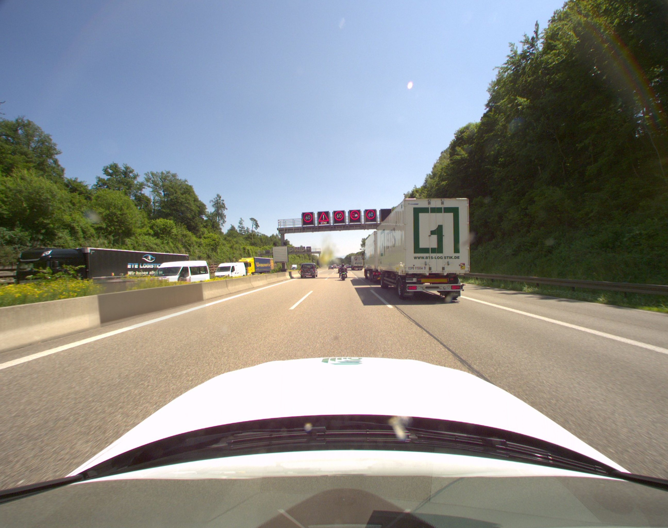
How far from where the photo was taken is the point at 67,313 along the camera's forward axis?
19.4ft

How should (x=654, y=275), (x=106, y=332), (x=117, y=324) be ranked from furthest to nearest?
(x=654, y=275), (x=117, y=324), (x=106, y=332)

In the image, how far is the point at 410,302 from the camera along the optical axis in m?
9.90

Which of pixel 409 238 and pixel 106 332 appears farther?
pixel 409 238

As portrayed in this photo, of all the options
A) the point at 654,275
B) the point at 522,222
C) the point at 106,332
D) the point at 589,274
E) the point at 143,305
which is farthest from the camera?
the point at 522,222

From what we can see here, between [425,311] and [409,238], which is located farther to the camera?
[409,238]

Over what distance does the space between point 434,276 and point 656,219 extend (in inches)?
504

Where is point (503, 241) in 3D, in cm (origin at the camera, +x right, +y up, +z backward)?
(1689, 210, -2558)

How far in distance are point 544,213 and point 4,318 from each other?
29.5m

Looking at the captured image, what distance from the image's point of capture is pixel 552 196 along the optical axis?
795 inches

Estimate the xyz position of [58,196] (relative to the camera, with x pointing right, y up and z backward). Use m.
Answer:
(-29.42, 6.82, -26.27)

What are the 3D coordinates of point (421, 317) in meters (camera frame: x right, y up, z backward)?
(2.33, -1.53, -7.05)

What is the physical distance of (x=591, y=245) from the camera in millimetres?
14327

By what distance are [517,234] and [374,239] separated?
16.3 metres

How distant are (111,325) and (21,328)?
1.80m

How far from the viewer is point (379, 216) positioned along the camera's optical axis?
1212 inches

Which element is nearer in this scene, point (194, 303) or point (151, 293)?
point (151, 293)

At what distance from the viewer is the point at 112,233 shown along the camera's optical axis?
33.8m

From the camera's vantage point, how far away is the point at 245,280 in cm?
1657

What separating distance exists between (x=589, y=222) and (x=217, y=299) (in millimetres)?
25856

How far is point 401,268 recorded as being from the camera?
10111 millimetres

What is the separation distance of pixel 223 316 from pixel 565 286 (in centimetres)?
1547

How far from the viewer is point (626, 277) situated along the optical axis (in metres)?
11.2
